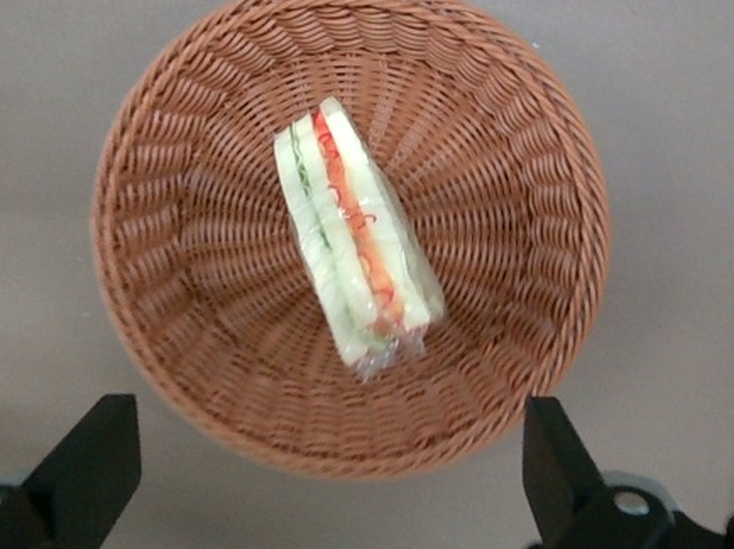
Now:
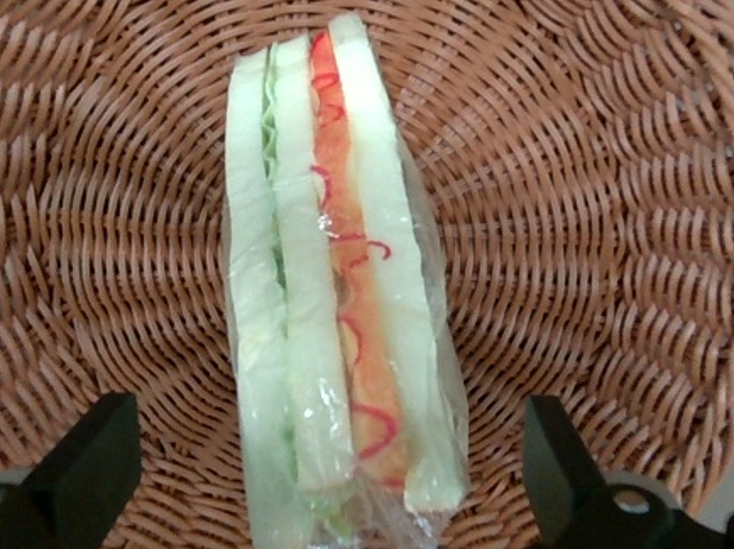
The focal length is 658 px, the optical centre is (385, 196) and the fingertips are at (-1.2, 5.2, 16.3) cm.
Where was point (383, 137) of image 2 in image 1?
[361, 162]
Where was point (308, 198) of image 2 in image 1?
[330, 202]
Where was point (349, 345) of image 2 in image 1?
[365, 264]
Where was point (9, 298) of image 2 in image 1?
[178, 301]
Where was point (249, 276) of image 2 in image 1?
[311, 246]
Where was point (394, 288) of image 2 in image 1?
[380, 233]
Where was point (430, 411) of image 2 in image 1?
[406, 282]
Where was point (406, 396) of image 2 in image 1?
[394, 279]
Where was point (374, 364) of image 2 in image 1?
[377, 269]
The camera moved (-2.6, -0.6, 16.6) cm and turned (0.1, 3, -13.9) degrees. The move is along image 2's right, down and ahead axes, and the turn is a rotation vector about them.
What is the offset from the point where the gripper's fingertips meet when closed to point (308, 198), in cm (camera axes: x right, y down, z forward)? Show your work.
Match in image 1: (330, 202)
Lens distortion: small
Without the rotation = (330, 202) rotated by (-0.1, -3, 13.9) degrees = (295, 186)
Shift in x = 295 − 308 = -13 px
Pixels from centre = 295 − 385 = -90 px
Depth = (focal length × move right − pixels from centre × move ahead) / shift = (658 × (-2.6) − (-90) × 16.6) / (-13) = (-1710.8 − (-1494)) / (-13) = -216.8 / (-13) = 16.7 cm
Right of the camera = (x − centre x) × depth / focal length = (308 − 385) × 16.7 / 658 = -2.0 cm
Down from the camera = (y − centre y) × depth / focal length = (198 − 196) × 16.7 / 658 = 0.1 cm
From the fingertips = (right, down, depth) − fingertips = (-2.0, 0.1, 16.7) − (-1.2, 5.2, 16.3) = (-0.8, -5.1, 0.4) cm
Between the fingers? no
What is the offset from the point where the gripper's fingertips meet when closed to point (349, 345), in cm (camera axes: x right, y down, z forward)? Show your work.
Match in image 1: (365, 264)
Lens distortion: small
Without the rotation = (365, 264) rotated by (-0.1, -3, 13.9) degrees = (315, 254)
Shift in y = 254 − 345 = -91 px
Pixels from centre = 254 − 196 = 58 px
Depth = (focal length × move down − pixels from centre × move ahead) / shift = (658 × (-0.6) − 58 × 16.6) / (-91) = (-394.8 − 962.8) / (-91) = -1357.6 / (-91) = 14.9 cm
Right of the camera = (x − centre x) × depth / focal length = (349 − 385) × 14.9 / 658 = -0.8 cm
Down from the camera = (y − centre y) × depth / focal length = (345 − 196) × 14.9 / 658 = 3.4 cm
From the fingertips = (right, down, depth) − fingertips = (-0.8, 3.4, 14.9) − (-1.2, 5.2, 16.3) = (0.4, -1.8, -1.4) cm
Between the fingers? no
